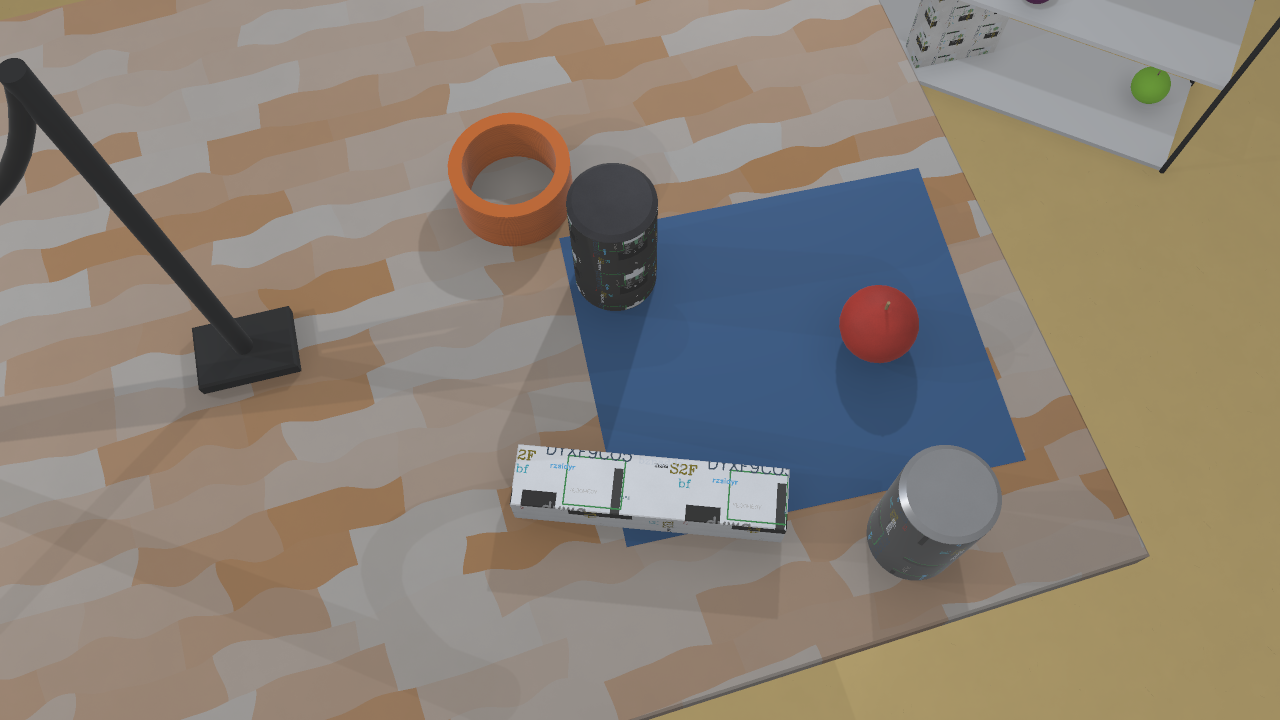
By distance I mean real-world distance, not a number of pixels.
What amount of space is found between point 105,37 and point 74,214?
18.3 centimetres

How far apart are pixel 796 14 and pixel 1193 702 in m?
1.269

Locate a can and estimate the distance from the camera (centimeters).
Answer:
(933, 512), 70.8 centimeters

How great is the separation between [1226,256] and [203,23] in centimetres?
172.5

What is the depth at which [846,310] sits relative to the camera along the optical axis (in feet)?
2.796

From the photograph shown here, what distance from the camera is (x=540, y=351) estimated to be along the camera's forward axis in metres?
0.885

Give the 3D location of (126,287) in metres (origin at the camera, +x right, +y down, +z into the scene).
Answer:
(-0.418, -0.059, 0.909)

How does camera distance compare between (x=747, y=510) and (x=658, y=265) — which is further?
(x=658, y=265)

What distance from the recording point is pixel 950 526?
0.705 metres

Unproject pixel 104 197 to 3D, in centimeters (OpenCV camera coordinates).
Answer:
(-31.2, -9.5, 65.1)

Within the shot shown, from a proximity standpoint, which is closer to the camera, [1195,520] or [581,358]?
[581,358]

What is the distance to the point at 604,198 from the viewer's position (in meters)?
0.797

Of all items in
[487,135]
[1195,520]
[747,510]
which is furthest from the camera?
[1195,520]

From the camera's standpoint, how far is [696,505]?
796 millimetres

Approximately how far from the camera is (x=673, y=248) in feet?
3.016

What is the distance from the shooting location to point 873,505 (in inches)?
32.89

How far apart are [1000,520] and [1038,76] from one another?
4.964 ft

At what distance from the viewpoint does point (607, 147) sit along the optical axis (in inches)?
37.70
